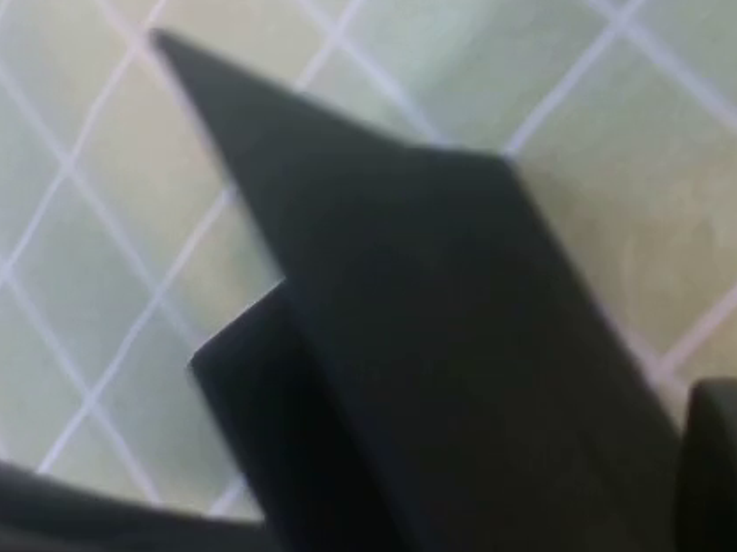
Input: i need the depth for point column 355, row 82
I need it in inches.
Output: 9.4 inches.
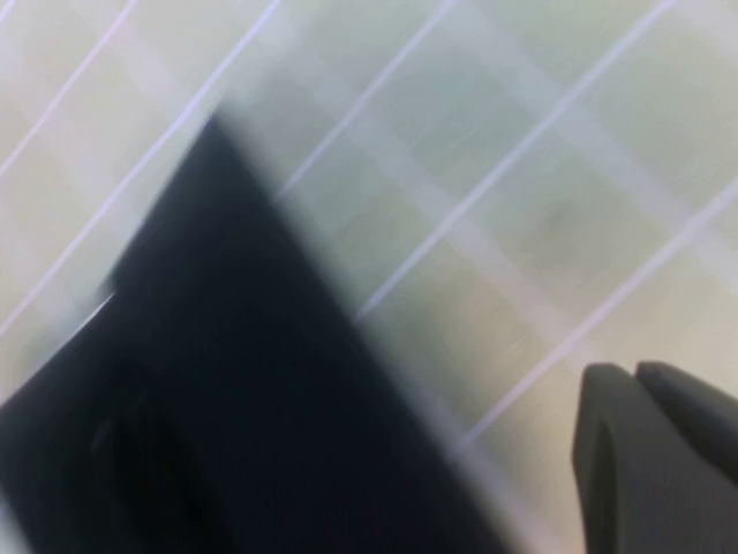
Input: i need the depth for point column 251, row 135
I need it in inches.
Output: 9.1 inches.
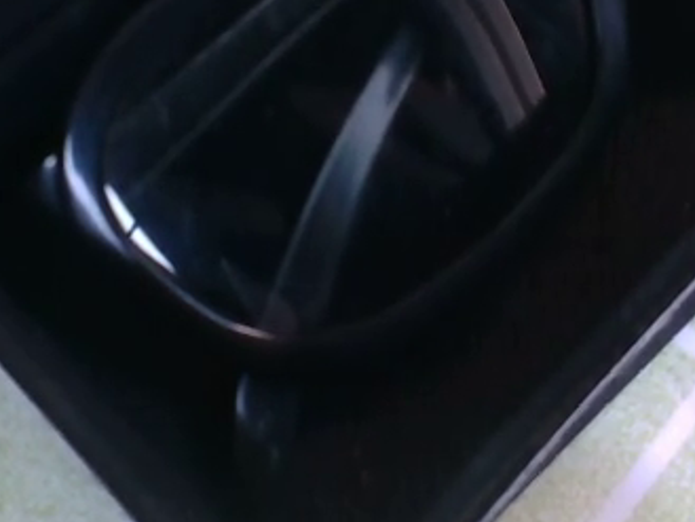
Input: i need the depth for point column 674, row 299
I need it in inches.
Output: 4.4 inches.
